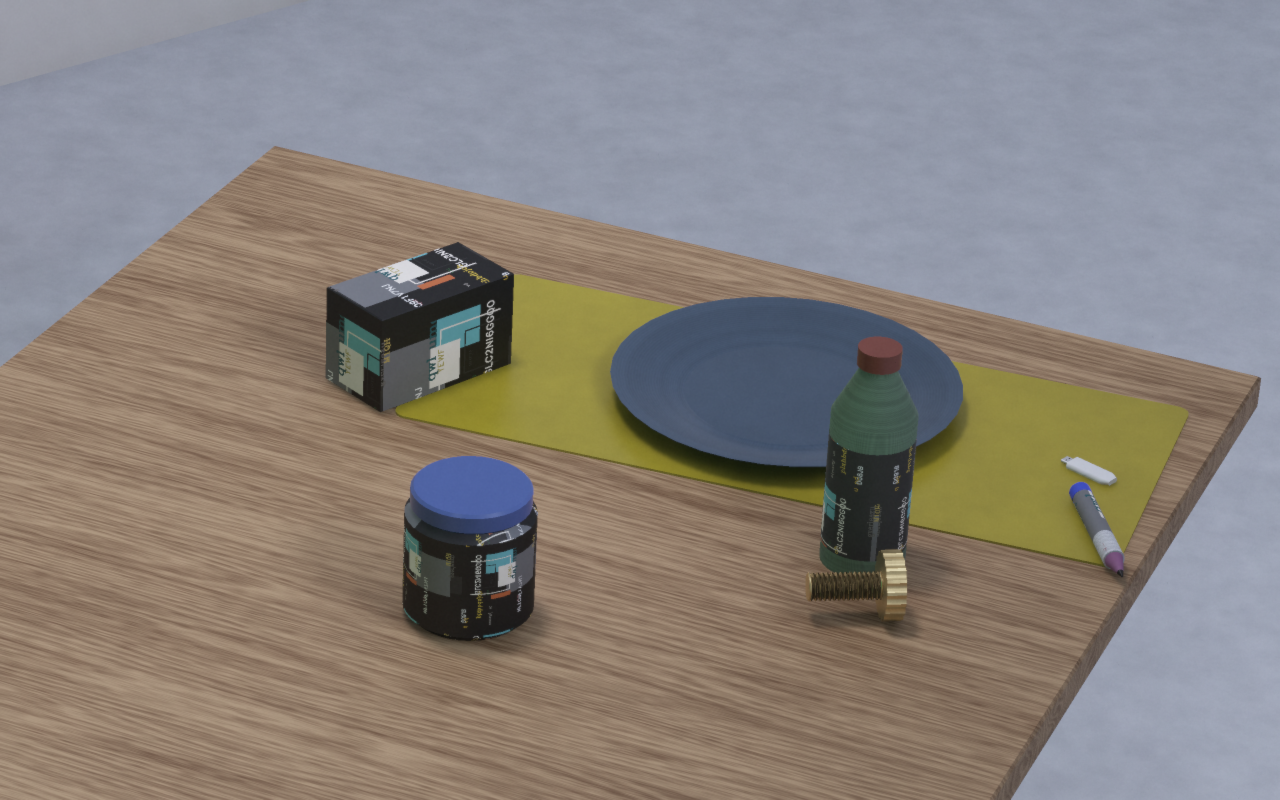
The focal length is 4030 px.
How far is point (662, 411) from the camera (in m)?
2.922
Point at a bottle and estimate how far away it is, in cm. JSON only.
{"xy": [869, 462], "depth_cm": 271.2}
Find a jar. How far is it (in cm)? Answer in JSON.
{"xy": [469, 548], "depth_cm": 262.4}
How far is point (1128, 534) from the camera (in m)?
2.824
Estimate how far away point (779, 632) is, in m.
2.693
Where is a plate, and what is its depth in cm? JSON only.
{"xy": [768, 376], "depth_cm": 299.3}
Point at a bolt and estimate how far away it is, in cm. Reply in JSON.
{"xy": [866, 585], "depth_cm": 269.8}
